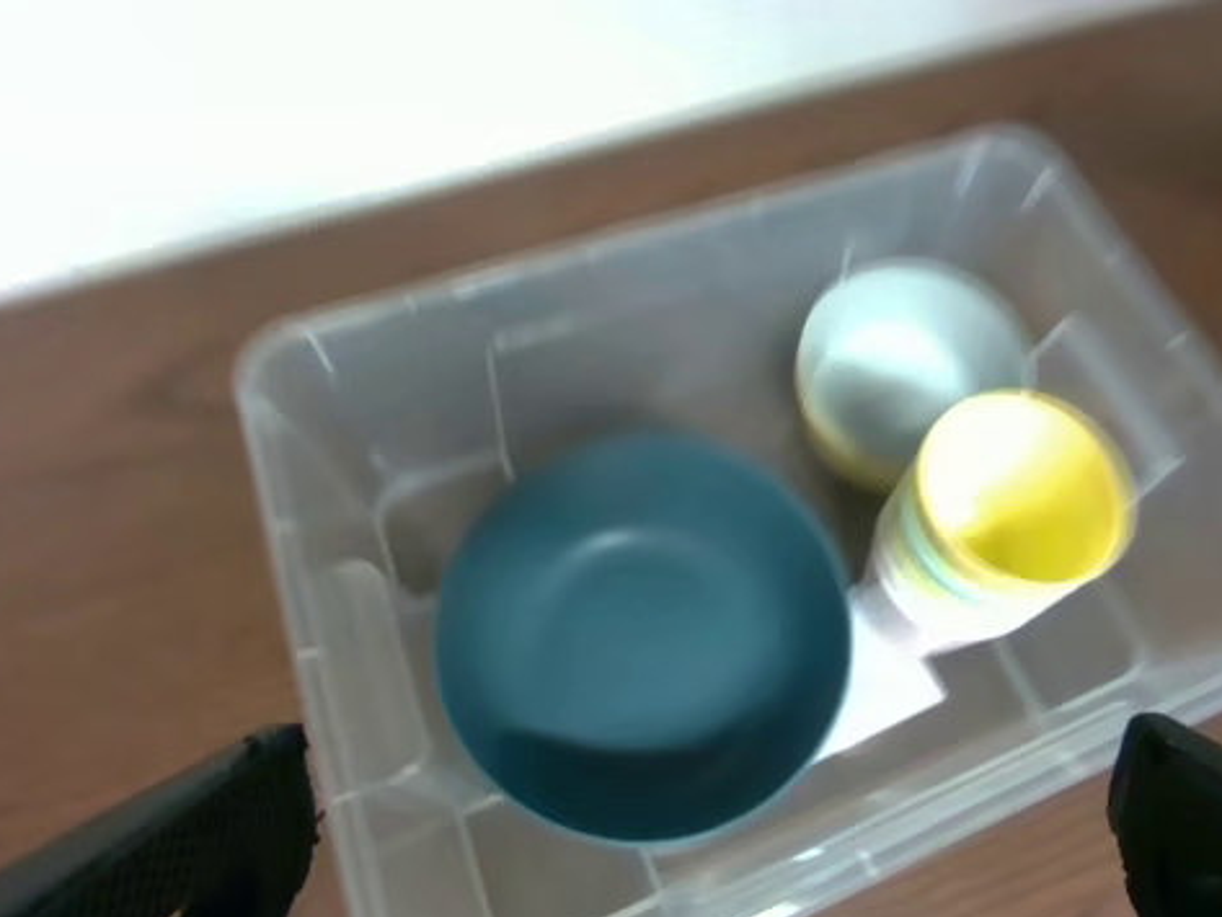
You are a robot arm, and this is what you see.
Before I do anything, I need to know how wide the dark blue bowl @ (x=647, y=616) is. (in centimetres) About 16.5 centimetres across.
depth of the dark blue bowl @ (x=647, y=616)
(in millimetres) 391 millimetres, roughly.
